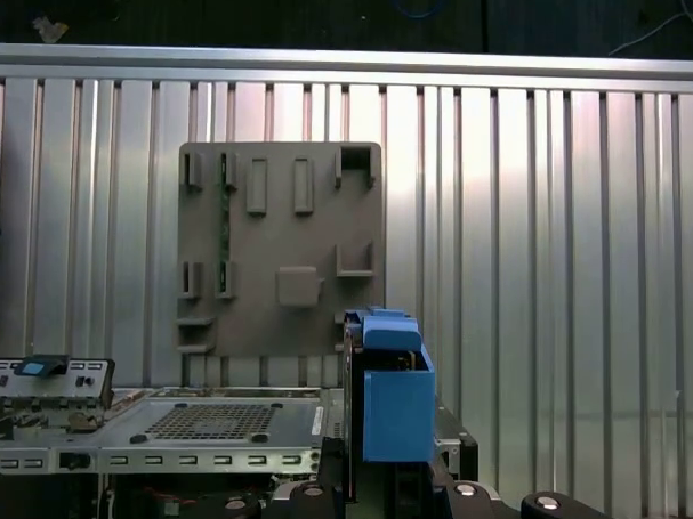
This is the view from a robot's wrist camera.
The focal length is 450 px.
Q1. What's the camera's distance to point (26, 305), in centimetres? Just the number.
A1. 45.8

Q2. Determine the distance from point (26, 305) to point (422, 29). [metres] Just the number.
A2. 1.254

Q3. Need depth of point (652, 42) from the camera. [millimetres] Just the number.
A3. 1339

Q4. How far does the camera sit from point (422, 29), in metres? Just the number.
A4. 1.324

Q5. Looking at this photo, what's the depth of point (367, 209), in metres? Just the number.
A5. 0.462

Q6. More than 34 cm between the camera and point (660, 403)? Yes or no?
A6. yes

